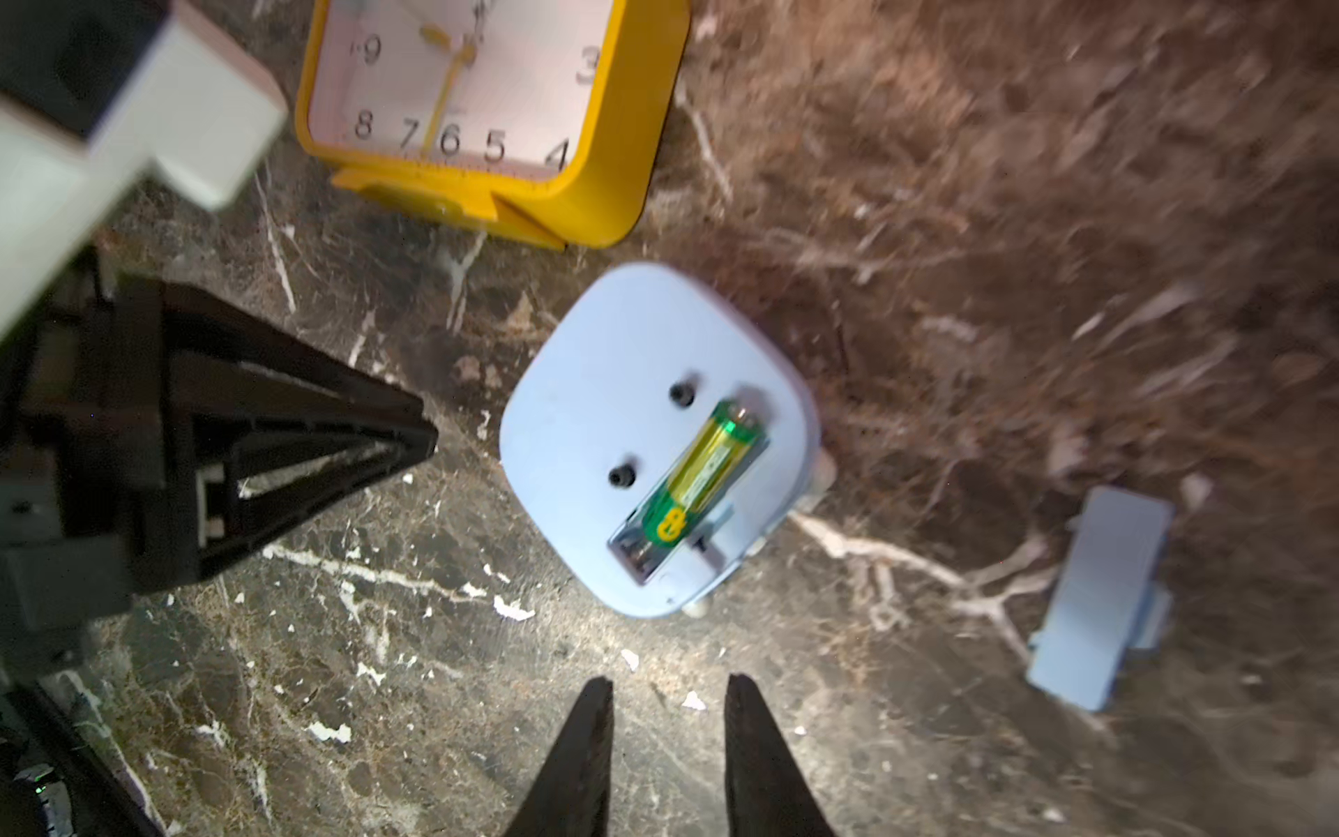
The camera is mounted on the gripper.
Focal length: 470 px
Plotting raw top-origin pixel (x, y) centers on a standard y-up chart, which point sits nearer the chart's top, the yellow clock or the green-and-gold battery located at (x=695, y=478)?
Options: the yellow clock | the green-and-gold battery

the green-and-gold battery

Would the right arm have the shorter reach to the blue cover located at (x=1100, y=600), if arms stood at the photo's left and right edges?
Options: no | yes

yes

